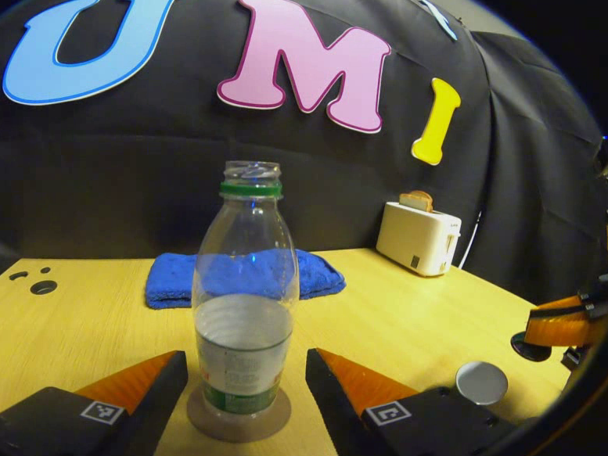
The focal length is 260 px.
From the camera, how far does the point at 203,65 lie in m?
0.26

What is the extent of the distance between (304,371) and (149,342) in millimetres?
164

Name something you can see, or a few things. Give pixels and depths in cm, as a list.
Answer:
- round coaster (239,422): 12.8 cm

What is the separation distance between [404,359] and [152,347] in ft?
0.94

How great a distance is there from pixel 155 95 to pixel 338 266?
46.8cm

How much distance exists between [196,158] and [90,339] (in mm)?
307

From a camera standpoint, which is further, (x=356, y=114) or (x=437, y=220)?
(x=437, y=220)

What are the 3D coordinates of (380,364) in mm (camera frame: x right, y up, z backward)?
(98, -172, -235)

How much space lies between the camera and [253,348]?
10.6 cm

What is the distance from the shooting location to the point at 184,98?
0.901 ft

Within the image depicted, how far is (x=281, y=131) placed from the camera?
37.0cm

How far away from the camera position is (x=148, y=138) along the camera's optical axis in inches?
10.82

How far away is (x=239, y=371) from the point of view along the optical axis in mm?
108

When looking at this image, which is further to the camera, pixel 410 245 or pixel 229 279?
pixel 410 245

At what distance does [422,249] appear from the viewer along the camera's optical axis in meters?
0.52

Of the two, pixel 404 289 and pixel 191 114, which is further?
pixel 404 289

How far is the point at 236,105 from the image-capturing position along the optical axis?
0.32 m

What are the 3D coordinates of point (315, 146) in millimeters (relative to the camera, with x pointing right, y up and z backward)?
(26, 160, -414)
